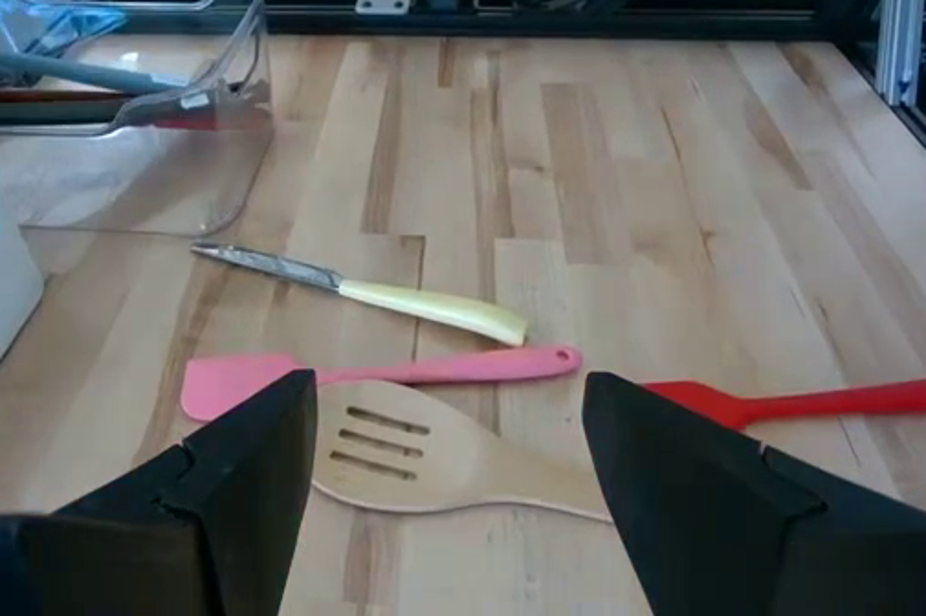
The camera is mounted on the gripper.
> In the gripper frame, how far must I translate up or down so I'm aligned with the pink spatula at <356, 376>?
down: 9.2 cm
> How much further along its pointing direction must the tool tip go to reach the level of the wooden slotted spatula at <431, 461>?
around 13.5 cm
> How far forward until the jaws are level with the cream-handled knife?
around 22.8 cm
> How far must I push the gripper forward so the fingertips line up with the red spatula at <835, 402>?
around 15.7 cm
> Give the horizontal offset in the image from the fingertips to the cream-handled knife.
left: 3.6 cm
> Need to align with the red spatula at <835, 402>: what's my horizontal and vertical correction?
right: 20.4 cm, down: 9.5 cm
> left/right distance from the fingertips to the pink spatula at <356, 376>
left: 3.3 cm
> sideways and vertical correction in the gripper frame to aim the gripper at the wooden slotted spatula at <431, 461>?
right: 0.4 cm, down: 11.2 cm
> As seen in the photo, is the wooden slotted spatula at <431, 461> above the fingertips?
no
